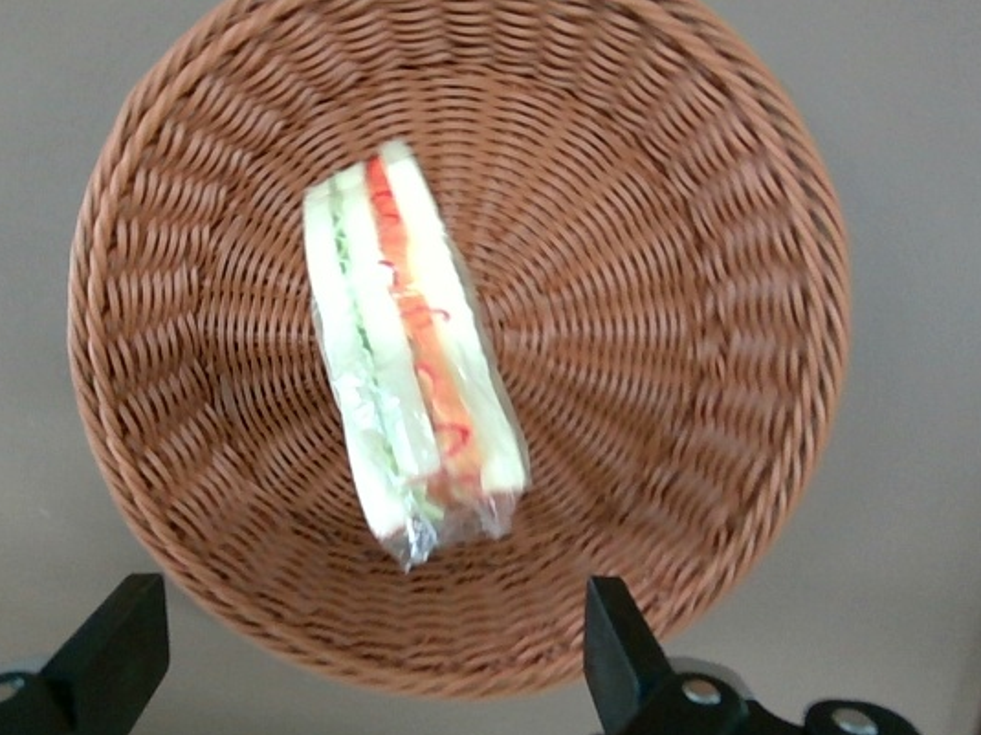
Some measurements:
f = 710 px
How far is the fingertip position from the basket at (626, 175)? No need to be exact.
=> 206 mm
